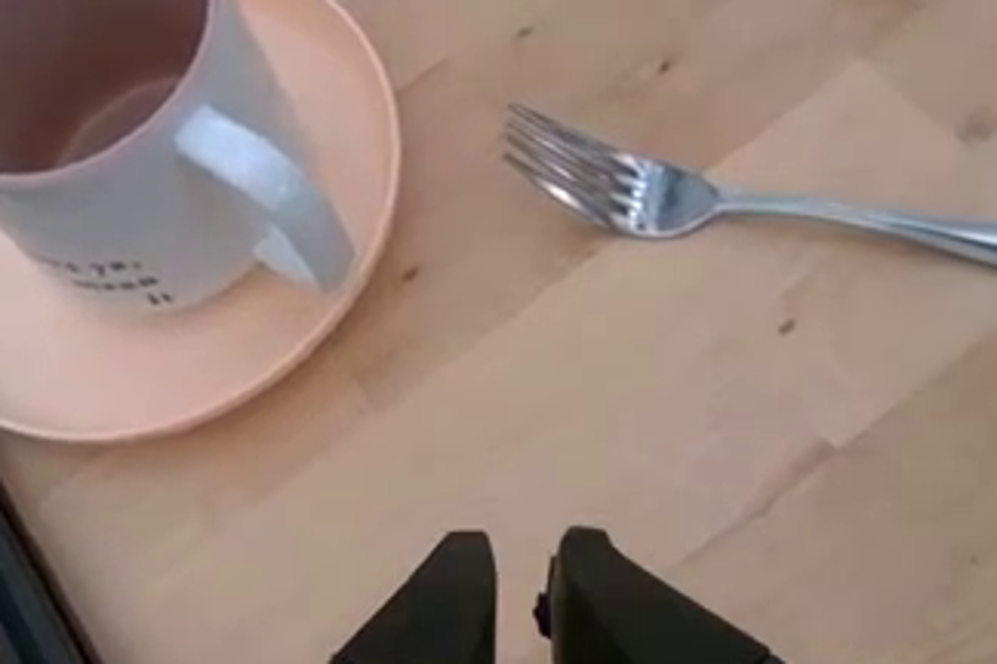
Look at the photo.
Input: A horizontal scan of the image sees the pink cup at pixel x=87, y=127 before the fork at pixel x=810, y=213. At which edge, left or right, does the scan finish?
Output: right
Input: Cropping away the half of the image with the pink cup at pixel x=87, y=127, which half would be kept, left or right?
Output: right
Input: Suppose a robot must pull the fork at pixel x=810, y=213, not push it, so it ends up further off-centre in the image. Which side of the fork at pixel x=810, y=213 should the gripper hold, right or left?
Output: right
